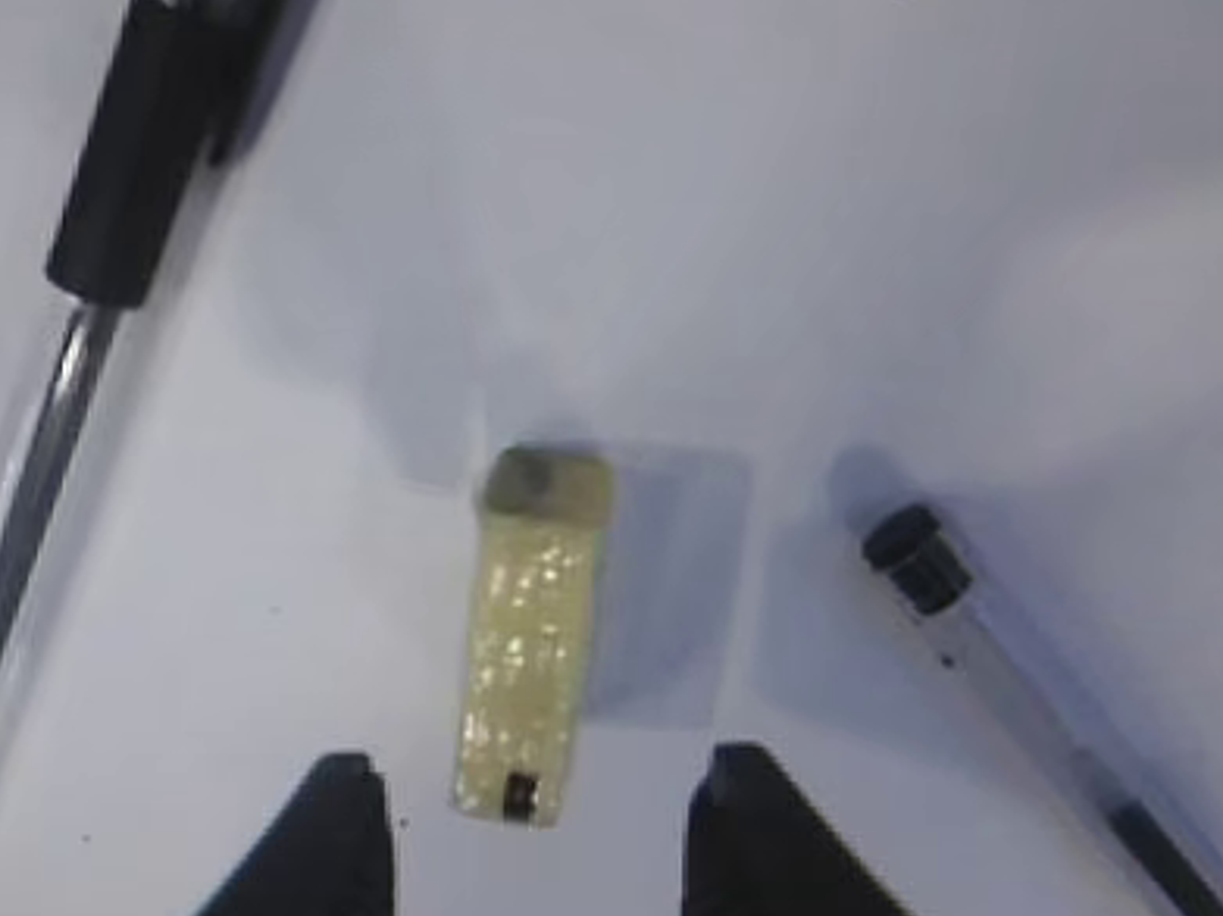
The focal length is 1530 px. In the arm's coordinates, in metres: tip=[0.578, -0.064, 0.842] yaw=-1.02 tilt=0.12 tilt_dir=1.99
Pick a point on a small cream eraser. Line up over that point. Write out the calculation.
Small cream eraser: at (533, 629)
Spot straight below the gripper: (555, 632)
Error right in the image ≈ -0.002 m
Error up in the image ≈ 0.000 m
Image right, in the arm's axes = (cos(yaw), sin(yaw)) = (cos(-1.02), sin(-1.02)) = (0.523, -0.852)
Image up, in the arm's axes = (-sin(yaw), cos(yaw)) = (0.852, 0.523)
Move = error right × image right + error up × image up = -0.002 × (0.523, -0.852) + 0.000 × (0.852, 0.523) = (-0.001, 0.002) m
Goal = tip + move = (0.578, -0.064) + (-0.001, 0.002) = (0.577, -0.062) m
Distance to move = √((-0.001)² + 0.002²) = 0.002 m
Already lined up (within 0.02 m)? 0.002 < 0.02, so yes
